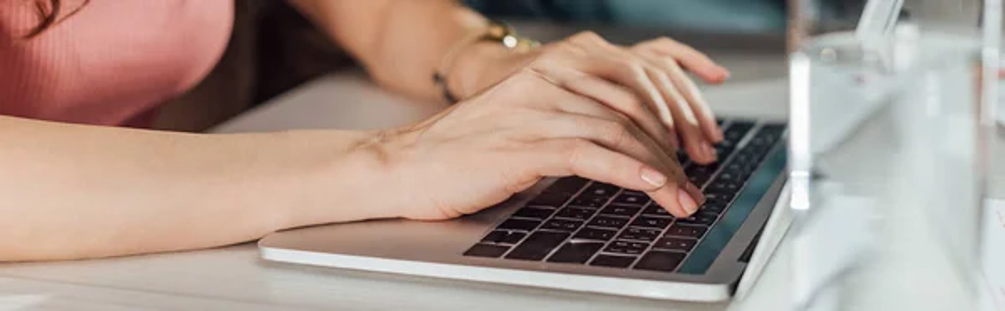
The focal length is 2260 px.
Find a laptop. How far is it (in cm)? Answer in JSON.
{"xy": [580, 234], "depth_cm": 103.9}
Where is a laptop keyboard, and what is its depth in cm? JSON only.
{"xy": [628, 214], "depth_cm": 107.2}
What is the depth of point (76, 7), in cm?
117.0
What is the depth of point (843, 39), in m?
1.17
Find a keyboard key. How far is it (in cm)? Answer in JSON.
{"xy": [538, 246], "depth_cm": 102.3}
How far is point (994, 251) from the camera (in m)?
1.01
